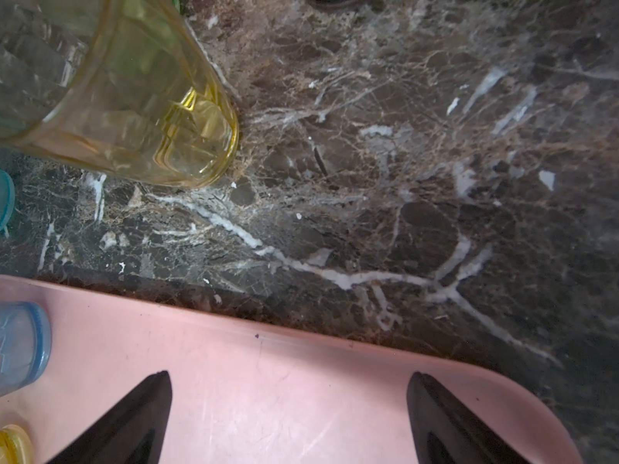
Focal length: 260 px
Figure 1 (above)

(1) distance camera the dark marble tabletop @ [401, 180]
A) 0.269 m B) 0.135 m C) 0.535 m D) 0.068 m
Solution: B)
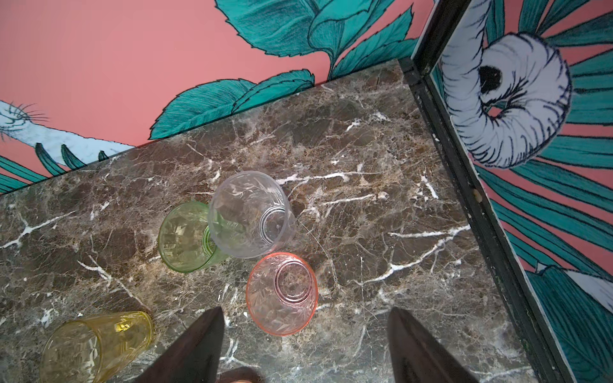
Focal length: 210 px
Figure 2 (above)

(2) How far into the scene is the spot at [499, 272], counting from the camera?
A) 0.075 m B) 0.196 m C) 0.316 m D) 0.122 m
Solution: C)
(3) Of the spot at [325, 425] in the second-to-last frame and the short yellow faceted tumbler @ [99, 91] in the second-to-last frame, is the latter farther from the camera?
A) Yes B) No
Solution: B)
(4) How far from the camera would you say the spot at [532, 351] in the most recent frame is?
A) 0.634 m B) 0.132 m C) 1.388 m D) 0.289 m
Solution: D)
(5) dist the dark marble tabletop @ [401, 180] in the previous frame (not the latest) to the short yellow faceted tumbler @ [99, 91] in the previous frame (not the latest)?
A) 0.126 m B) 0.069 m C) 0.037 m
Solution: A)
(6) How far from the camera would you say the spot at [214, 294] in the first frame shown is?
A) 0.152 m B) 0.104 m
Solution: A)
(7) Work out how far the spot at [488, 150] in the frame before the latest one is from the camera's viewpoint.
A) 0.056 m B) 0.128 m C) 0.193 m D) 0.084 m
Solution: B)
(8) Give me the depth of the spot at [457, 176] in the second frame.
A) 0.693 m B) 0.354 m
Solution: B)
